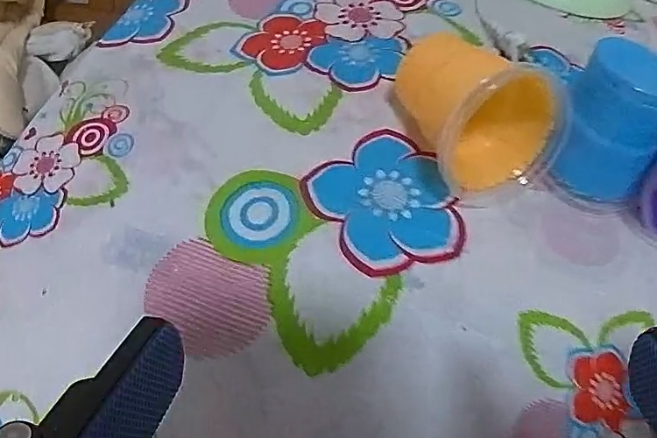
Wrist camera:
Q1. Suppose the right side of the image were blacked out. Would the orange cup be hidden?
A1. Yes

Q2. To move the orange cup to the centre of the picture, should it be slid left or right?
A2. Left

